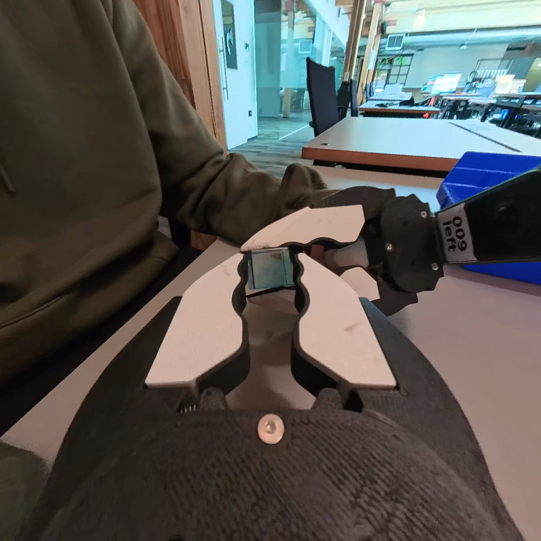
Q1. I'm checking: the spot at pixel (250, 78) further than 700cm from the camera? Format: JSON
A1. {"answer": false}

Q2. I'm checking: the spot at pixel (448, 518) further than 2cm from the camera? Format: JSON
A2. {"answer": true}

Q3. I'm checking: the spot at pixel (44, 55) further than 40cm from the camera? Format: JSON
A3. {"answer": false}

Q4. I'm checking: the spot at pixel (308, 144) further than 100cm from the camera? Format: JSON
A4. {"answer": false}

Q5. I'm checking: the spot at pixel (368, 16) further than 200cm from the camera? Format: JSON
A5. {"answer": true}

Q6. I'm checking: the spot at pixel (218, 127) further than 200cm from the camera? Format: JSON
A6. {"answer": false}

